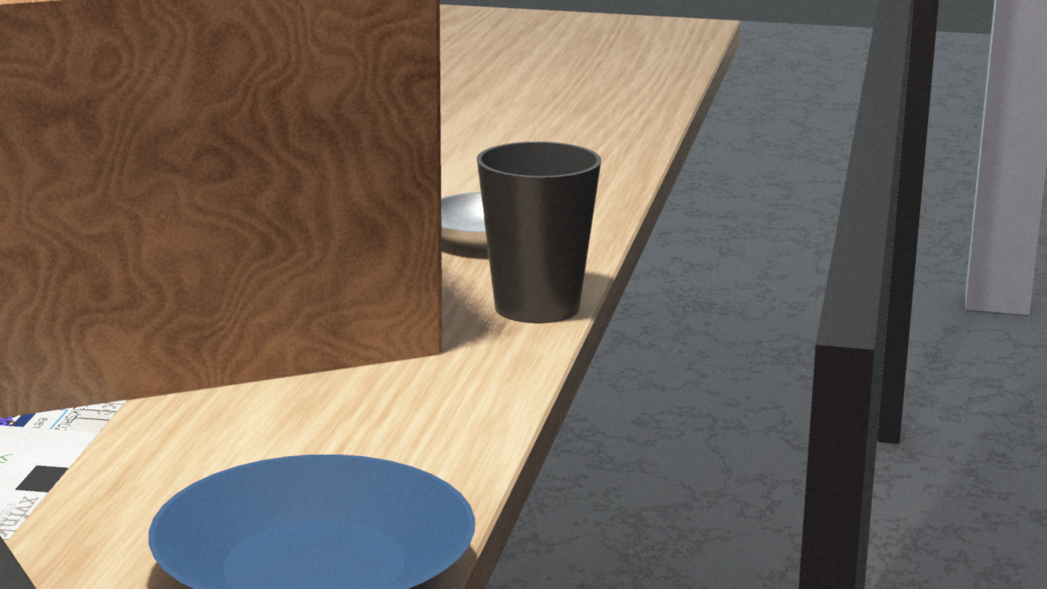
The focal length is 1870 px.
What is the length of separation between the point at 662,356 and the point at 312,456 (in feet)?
7.143

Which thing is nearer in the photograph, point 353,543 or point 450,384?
point 353,543

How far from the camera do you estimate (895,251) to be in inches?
106.67

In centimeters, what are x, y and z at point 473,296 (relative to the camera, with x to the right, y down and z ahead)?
(-3.4, 0.1, 126.7)

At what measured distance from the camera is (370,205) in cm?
111.8

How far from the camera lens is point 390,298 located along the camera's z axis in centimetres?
114.4

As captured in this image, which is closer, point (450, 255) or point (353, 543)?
point (353, 543)

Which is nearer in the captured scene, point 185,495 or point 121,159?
point 185,495

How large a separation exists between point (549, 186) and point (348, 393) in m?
0.186

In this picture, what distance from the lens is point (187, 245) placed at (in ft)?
3.552

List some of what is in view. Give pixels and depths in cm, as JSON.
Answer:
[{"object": "cup", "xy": [538, 226], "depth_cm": 118.9}]

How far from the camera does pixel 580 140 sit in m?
1.622

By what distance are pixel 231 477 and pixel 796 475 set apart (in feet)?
6.059

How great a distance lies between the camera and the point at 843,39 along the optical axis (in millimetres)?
5328

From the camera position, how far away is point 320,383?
3.695 ft

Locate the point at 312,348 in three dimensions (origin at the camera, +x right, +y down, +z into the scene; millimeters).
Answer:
(-128, 33, 1135)

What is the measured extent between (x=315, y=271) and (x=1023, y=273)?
238.8 centimetres

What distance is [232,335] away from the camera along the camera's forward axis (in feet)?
3.650
